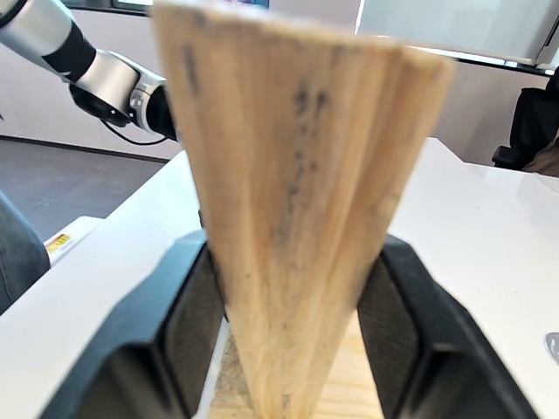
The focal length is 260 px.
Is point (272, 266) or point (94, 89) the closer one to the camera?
point (272, 266)

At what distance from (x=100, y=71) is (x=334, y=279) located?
1.288 feet

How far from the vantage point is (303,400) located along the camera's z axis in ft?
0.364

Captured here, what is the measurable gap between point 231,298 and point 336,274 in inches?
1.23

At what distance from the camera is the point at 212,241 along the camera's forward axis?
2.68 inches

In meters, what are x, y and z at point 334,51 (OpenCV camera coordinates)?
(0.010, -0.032, 0.049)

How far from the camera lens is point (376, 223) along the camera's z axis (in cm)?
6.4

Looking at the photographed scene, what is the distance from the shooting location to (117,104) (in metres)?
0.332

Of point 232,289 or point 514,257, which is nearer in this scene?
point 232,289

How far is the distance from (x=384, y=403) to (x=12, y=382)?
0.888 ft

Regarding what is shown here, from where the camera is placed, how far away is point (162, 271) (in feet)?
0.210

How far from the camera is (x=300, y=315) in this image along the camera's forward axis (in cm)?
7.9

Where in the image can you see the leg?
(297,175)

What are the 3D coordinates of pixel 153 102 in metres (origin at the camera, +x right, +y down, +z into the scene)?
(-0.166, -0.153, 0.339)

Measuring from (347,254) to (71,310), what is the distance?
0.947 feet

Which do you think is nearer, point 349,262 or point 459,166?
point 349,262

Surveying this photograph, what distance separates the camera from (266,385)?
0.104m

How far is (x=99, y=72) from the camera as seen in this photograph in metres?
0.317
